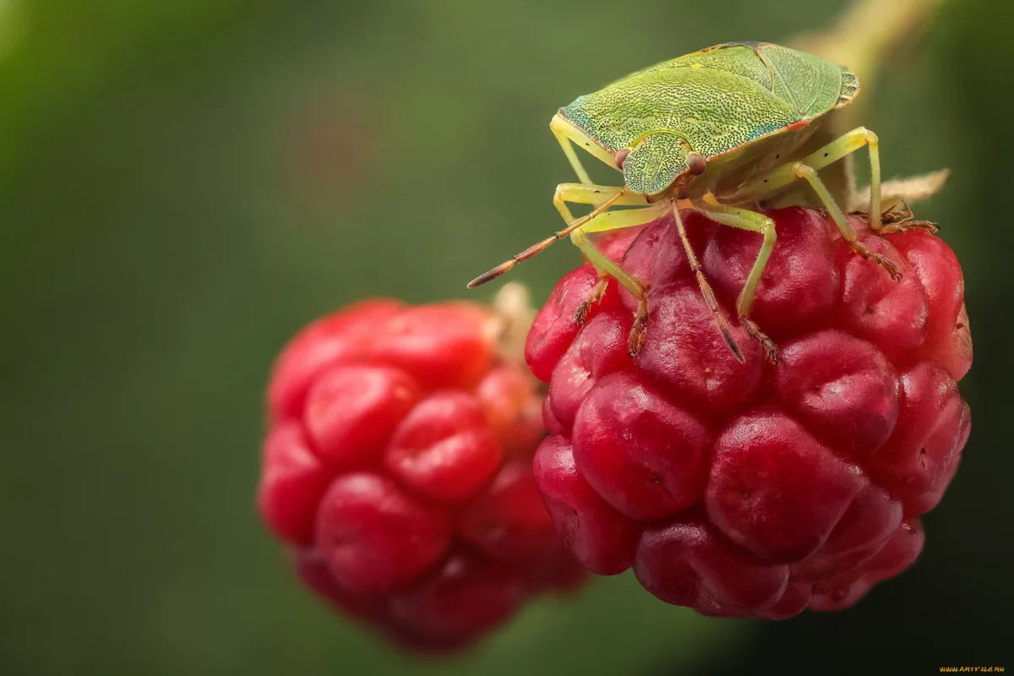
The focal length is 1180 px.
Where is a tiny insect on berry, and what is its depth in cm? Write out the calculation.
Pixel: (709, 163)
Edges: (468, 285), (873, 133)
Size in the image = sqrt((873 - 468)^2 + (285 - 133)^2) = 433 px
True size ≈ 1.7 cm
Distance = focal length * true size / size in the image = 1180 * 1.7 / 433 = 4.6 cm
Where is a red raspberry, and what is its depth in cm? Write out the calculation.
Pixel: (757, 422)
Edges: (538, 483), (970, 346)
Size in the image = sqrt((970 - 538)^2 + (483 - 346)^2) = 453 px
True size ≈ 1.7 cm
Distance = focal length * true size / size in the image = 1180 * 1.7 / 453 = 4.4 cm
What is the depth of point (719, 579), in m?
0.043
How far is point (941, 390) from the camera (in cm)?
4.3
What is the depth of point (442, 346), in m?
0.062
